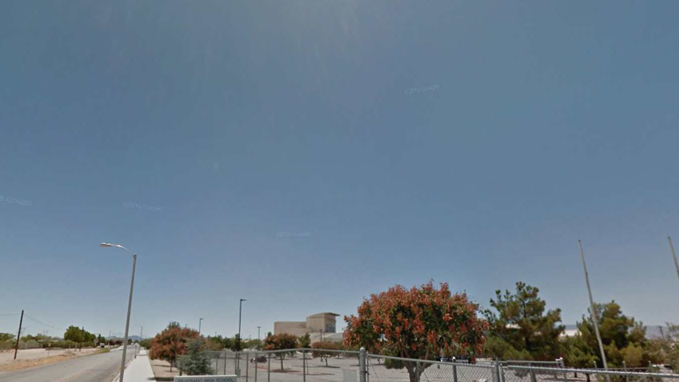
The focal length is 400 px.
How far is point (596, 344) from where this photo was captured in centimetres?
2445

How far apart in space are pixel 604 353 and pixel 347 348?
18.9m

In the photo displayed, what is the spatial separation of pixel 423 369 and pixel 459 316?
6.24ft

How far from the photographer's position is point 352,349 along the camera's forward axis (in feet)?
44.5

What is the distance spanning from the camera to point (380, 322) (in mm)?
12079

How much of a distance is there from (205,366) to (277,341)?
90.2ft

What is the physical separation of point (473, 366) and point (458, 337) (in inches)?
192

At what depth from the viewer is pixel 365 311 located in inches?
504

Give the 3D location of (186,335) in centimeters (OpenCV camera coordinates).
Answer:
(-1301, 1266, 3413)

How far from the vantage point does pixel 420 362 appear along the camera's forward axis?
1063 centimetres

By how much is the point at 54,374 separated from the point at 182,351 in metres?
11.0

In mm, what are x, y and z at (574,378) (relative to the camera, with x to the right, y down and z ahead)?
(18838, 15234, 30905)

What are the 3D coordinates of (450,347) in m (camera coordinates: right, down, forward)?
(3.44, 4.90, 12.02)

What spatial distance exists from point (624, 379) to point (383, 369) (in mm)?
21027

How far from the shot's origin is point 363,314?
1278 cm

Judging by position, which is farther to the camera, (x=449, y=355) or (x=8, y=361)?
(x=8, y=361)

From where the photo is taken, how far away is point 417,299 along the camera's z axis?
11.9 metres

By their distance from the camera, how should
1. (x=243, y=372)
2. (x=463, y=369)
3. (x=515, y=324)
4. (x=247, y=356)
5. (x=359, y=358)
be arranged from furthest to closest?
(x=243, y=372), (x=463, y=369), (x=515, y=324), (x=247, y=356), (x=359, y=358)

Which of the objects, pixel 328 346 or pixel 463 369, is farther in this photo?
pixel 328 346

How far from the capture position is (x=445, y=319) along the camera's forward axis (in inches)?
459

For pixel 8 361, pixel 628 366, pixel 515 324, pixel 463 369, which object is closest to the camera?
pixel 628 366

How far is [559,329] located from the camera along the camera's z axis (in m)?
25.0
